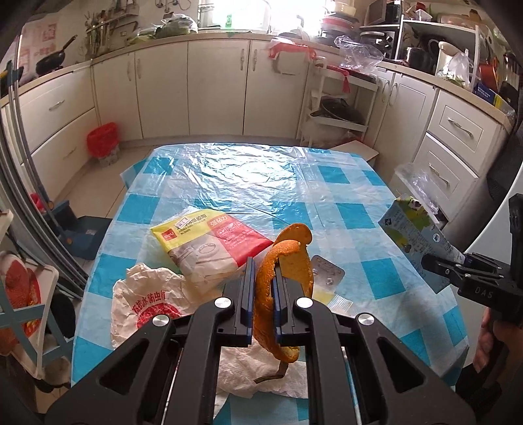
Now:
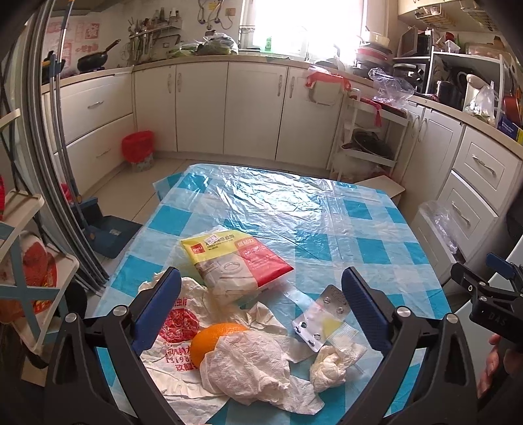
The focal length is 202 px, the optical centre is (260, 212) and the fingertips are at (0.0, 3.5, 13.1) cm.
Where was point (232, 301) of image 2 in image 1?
[213, 287]
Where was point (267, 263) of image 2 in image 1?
[245, 240]
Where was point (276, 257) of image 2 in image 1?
[253, 232]
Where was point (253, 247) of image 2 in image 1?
[227, 225]
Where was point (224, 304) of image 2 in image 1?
[205, 292]
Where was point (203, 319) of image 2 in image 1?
[185, 311]
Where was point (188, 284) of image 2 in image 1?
[164, 276]
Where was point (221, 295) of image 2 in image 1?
[200, 282]
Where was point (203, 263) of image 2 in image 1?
[177, 250]
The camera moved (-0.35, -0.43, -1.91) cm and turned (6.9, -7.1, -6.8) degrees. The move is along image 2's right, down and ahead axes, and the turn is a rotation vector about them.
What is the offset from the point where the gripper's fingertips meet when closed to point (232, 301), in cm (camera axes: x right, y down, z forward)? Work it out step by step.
Match in image 1: (213, 287)
Lens distortion: small
Corrected for the turn = (213, 287) rotated by (-6.9, 7.1, 6.8) degrees = (227, 309)
Shift in y = 309 - 301 = 8 px, too small to triangulate
Depth by eye ≈ 19.2 cm
Right of the camera ≈ -2.9 cm
Down from the camera ≈ 9.2 cm
From the fingertips = (right, down, depth) - fingertips = (-2.9, 9.2, 19.2) - (0.0, 3.5, 13.1) = (-2.9, 5.7, 6.1) cm
Between the fingers? no
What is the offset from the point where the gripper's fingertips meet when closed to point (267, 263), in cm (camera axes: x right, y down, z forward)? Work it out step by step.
Match in image 1: (245, 240)
Lens distortion: small
Corrected for the turn = (245, 240) rotated by (-6.9, 7.1, 6.8) degrees = (265, 265)
Shift in x = 265 - 267 = -2 px, too small to triangulate
Depth by eye ≈ 24.0 cm
Right of the camera ≈ 1.0 cm
Down from the camera ≈ 6.2 cm
From the fingertips = (right, down, depth) - fingertips = (1.0, 6.2, 24.0) - (0.0, 3.5, 13.1) = (1.0, 2.7, 10.9) cm
Between the fingers? no
